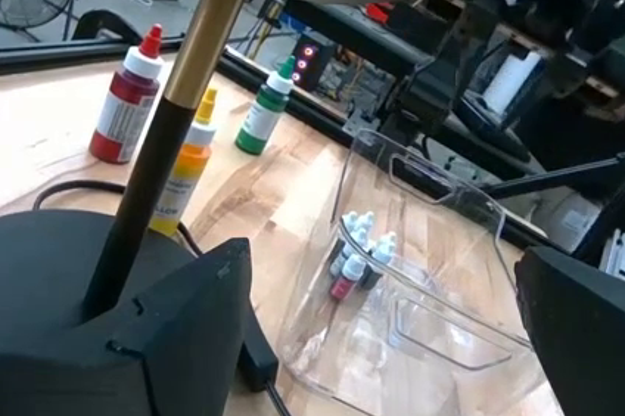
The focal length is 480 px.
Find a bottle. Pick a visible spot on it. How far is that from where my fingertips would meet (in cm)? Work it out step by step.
Where the fingertips would meet: at (390, 263), depth ≈ 11.0 cm
Bottle: at (133, 87), depth ≈ 39.1 cm
Ahead = object depth - fingertip depth = 39.1 - 11.0 = 28.1 cm
Right of the fingertips ≈ -18.5 cm
Down from the fingertips ≈ -9.5 cm
Distance = √(ahead² + right² + down²) = √(28.1² + (-18.5)² + (-9.5)²) = 35.0 cm
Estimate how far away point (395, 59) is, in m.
0.875
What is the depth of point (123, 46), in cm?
63.7
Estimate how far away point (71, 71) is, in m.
0.526
